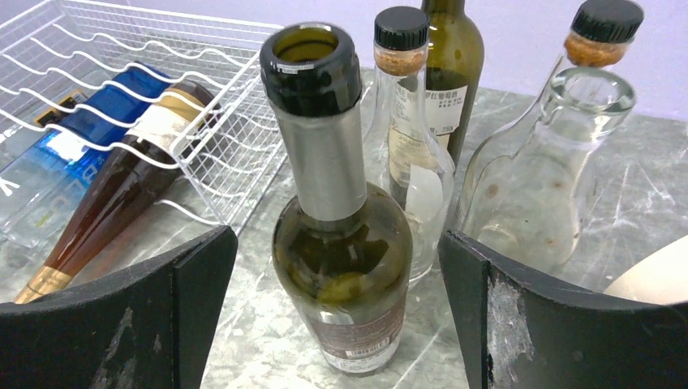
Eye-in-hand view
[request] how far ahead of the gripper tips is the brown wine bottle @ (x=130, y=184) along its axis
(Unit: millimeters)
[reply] 180 millimeters.
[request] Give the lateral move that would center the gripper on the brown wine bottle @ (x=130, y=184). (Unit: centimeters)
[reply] Left: 24.5 centimeters.
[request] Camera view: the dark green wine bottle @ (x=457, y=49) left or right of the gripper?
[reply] Right.
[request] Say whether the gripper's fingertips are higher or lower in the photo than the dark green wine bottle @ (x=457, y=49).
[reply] Lower.
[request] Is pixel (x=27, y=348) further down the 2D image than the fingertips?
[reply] Yes.
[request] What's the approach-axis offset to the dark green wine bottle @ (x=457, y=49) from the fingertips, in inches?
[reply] 6.4 inches.
